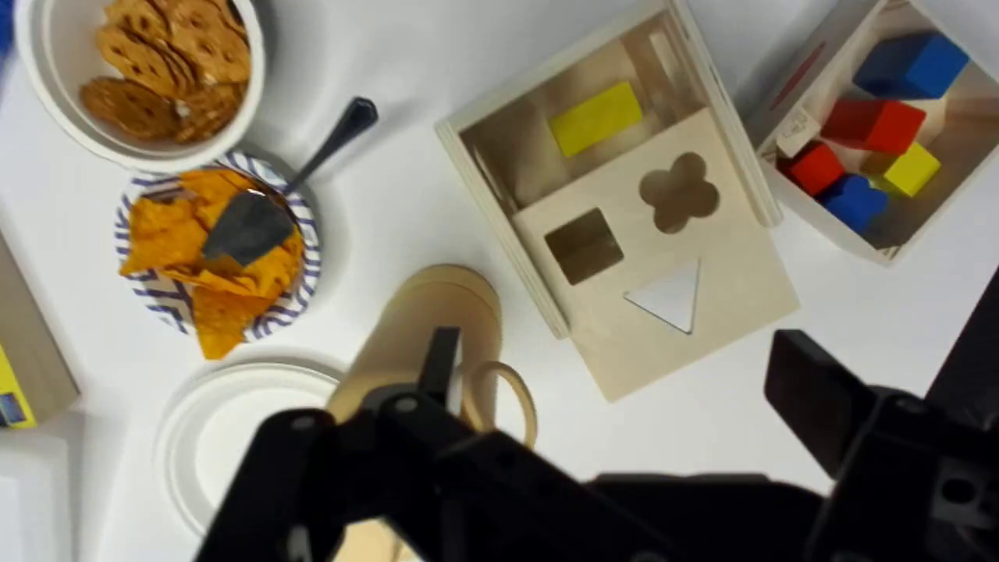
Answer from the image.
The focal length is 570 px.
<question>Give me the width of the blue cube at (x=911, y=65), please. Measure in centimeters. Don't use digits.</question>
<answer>Four centimetres</answer>
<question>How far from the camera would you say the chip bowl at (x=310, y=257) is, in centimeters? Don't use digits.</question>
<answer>Forty-three centimetres</answer>
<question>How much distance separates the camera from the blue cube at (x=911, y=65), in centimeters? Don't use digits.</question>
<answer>Thirty-seven centimetres</answer>
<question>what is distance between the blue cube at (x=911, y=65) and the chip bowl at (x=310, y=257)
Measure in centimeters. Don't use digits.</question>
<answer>Forty-three centimetres</answer>
